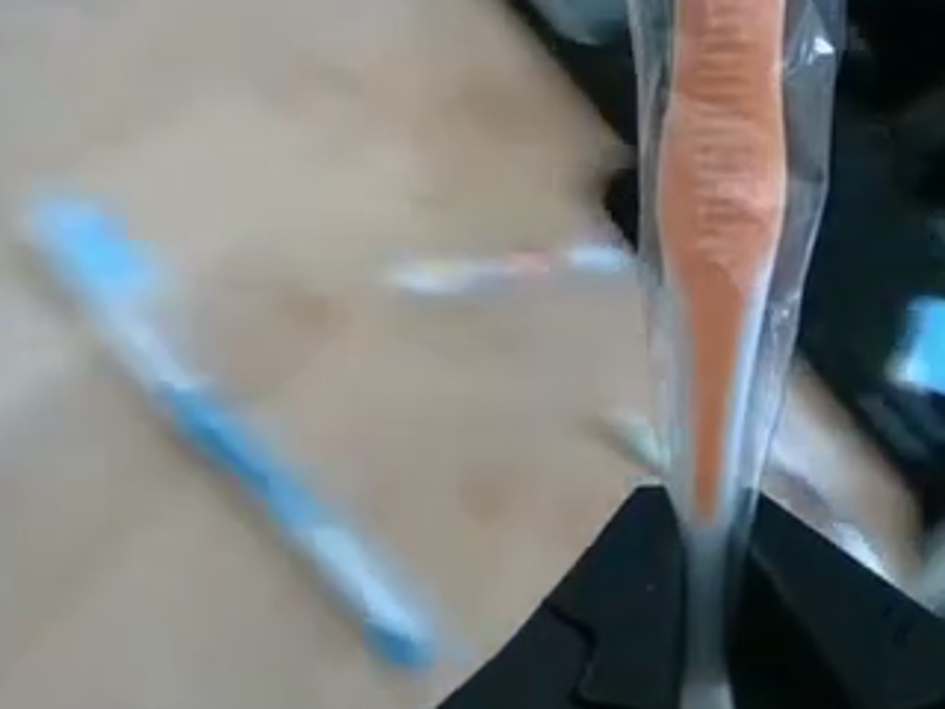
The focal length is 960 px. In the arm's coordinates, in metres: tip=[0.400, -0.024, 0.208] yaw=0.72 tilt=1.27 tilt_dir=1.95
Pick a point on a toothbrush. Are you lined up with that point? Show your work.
Toothbrush: pixel (104, 270)
Spot straight below the gripper: below the picture
Error right in the picture ≈ -0.039 m
Error up in the picture ≈ 0.167 m
Picture right, in the arm's axes = (cos(yaw), sin(yaw)) = (cos(0.72), sin(0.72)) = (0.752, 0.659)
Picture up, in the arm's axes = (-sin(yaw), cos(yaw)) = (-0.659, 0.752)
Move = error right × picture right + error up × picture up = -0.039 × (0.752, 0.659) + 0.167 × (-0.659, 0.752) = (-0.139, 0.100) m
New position = tip + move = (0.400, -0.024) + (-0.139, 0.100) = (0.261, 0.076) m
Distance to move = √((-0.139)² + 0.100²) = 0.171 m
Lined up (within 0.02 m)? 0.171 ≥ 0.02, so no
